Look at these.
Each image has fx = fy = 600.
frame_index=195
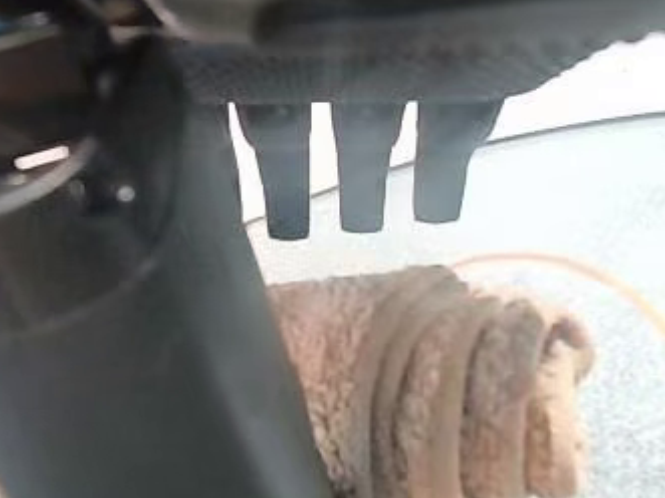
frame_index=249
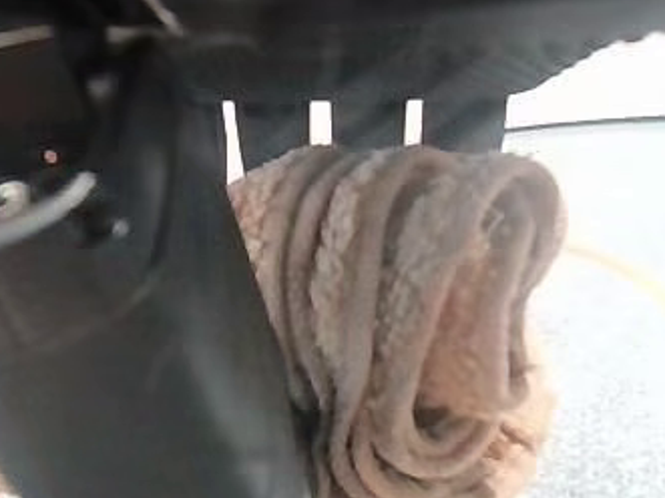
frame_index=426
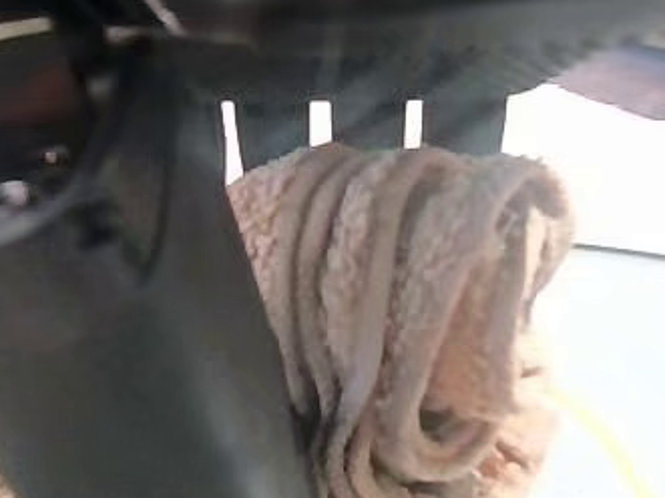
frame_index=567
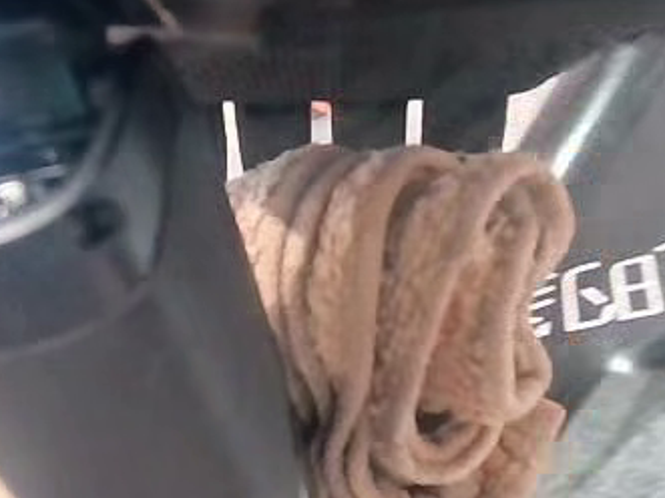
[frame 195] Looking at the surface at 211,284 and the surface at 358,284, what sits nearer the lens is the surface at 211,284.
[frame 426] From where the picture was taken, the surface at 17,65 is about 0.054 m away.
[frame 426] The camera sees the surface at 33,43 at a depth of 0.053 m.
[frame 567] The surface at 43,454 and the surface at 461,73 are 0.065 m apart.
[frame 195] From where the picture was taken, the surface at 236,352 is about 0.068 m away.
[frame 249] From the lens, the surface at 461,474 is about 0.089 m away.
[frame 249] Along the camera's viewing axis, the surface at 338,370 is 0.080 m out.
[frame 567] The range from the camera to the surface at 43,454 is 0.065 m.
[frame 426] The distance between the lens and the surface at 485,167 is 0.074 m.
